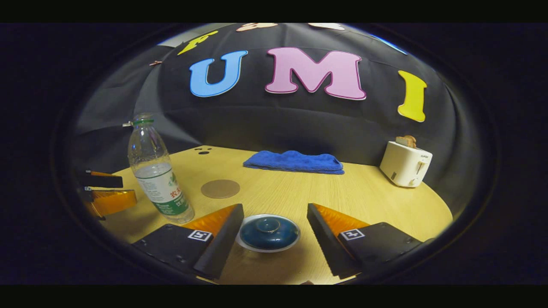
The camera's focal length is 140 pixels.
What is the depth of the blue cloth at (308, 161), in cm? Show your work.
True span ≈ 35.0 cm
Endpoints: (248, 158), (342, 164)
Span in pixels = √((342 - 248)² + (164 - 158)²) = 94 px
Distance from the camera = focal length · true span / span in pixels = 140 · 35.0 / 94 = 52.1 cm
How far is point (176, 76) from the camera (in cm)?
48.9
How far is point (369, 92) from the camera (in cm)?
36.5
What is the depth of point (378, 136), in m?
0.435
